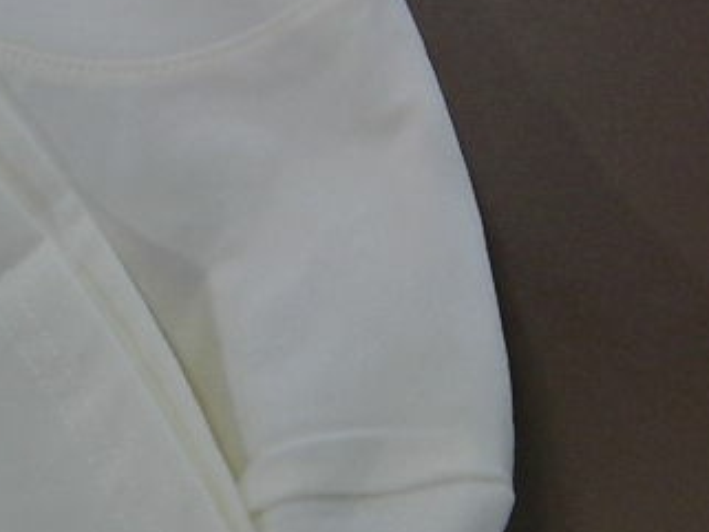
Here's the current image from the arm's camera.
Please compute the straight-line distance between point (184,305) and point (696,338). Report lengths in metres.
~0.11 metres.
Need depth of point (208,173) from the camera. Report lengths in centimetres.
~23 centimetres.
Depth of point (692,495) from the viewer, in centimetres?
~21 centimetres.
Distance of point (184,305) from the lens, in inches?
~10 inches.
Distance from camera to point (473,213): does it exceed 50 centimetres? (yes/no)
No.
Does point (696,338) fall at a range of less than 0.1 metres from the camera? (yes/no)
No.
